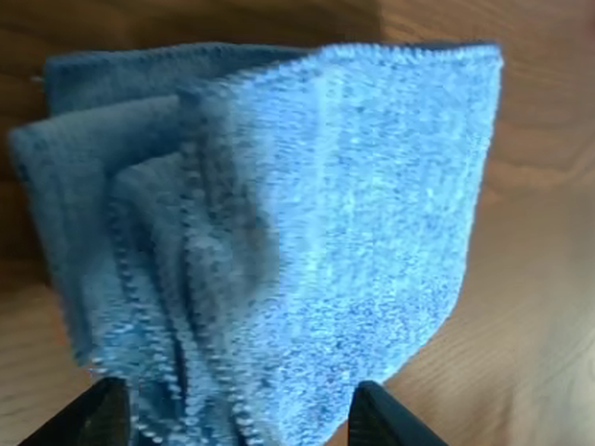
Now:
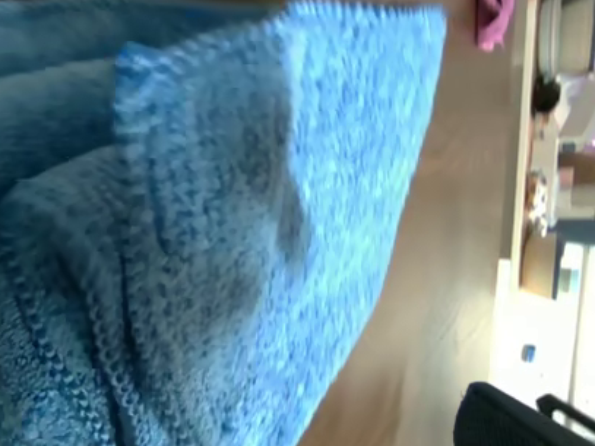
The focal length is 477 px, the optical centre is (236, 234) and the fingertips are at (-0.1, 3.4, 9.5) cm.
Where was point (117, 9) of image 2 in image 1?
[213, 55]
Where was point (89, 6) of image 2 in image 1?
[191, 54]
